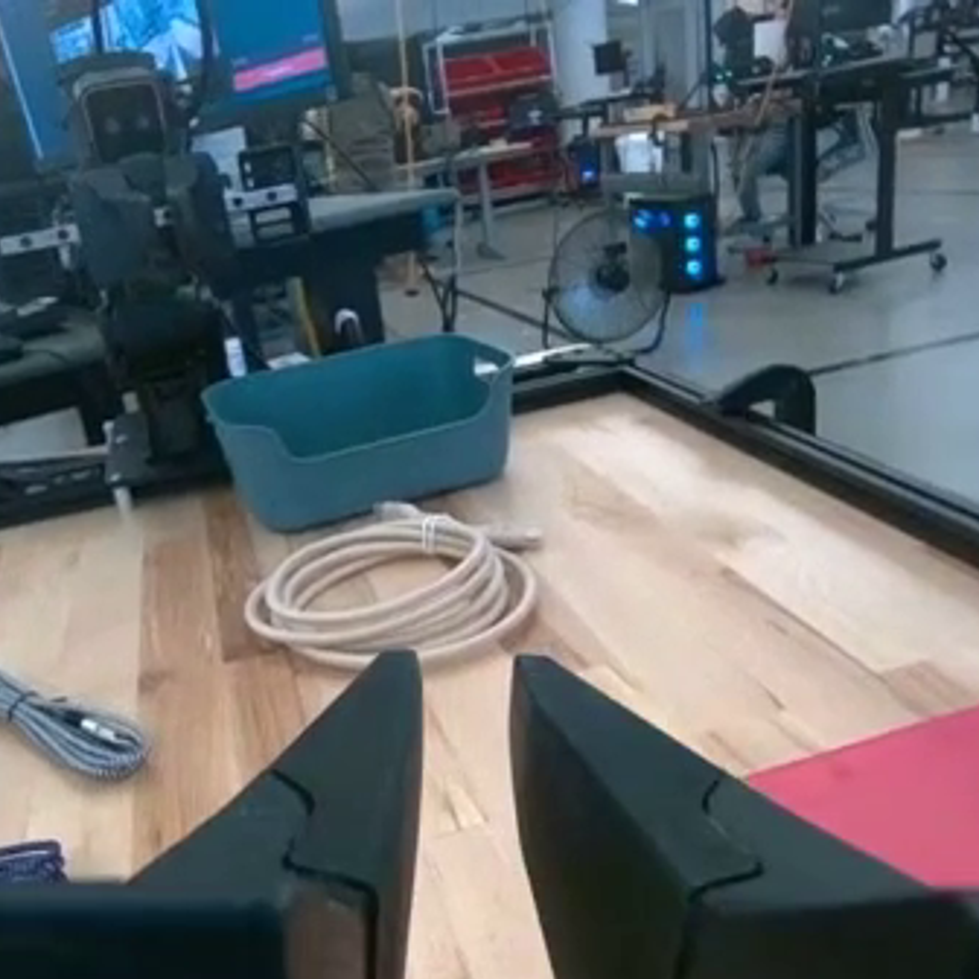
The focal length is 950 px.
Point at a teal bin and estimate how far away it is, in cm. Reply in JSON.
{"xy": [301, 412], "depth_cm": 71.3}
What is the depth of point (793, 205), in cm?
481.6
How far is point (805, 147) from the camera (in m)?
4.66
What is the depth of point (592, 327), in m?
4.36
